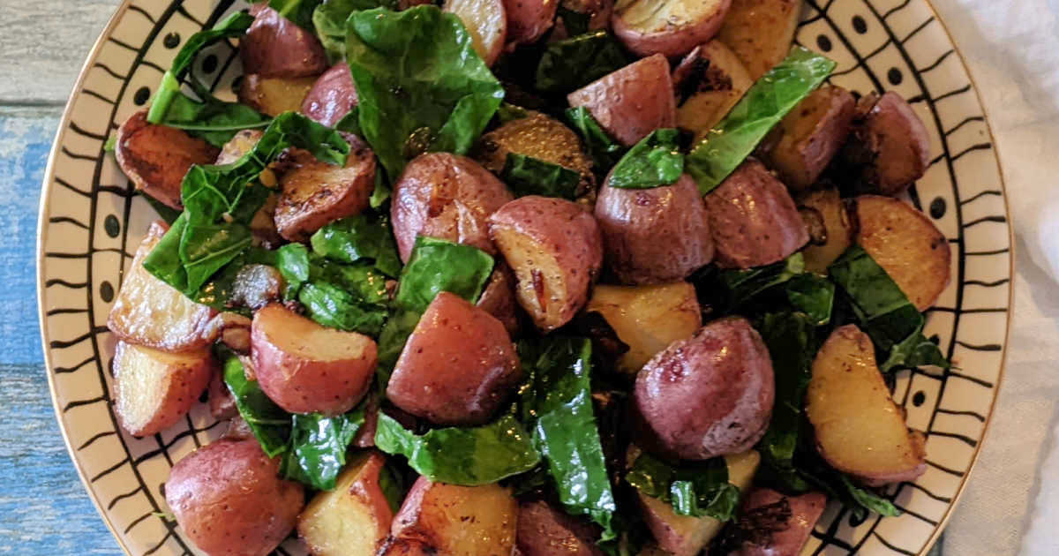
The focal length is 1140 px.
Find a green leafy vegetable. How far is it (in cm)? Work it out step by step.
Pixel: (418, 84)
Endpoints: (376, 10), (461, 154)
Span in the image = √((461 - 376)² + (154 - 10)²) = 167 px
Physical span ≈ 4.7 cm
Depth = focal length × physical span / span in the image = 1140 × 4.7 / 167 = 32.1 cm
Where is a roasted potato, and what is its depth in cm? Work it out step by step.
Pixel: (859, 413)
Endpoints: (826, 341), (891, 481)
Span in the image = √((891 - 826)² + (481 - 341)²) = 154 px
Physical span ≈ 4.3 cm
Depth = focal length × physical span / span in the image = 1140 × 4.3 / 154 = 31.8 cm
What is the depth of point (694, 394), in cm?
29.0
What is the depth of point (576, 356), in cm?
30.9
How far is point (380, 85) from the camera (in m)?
0.321
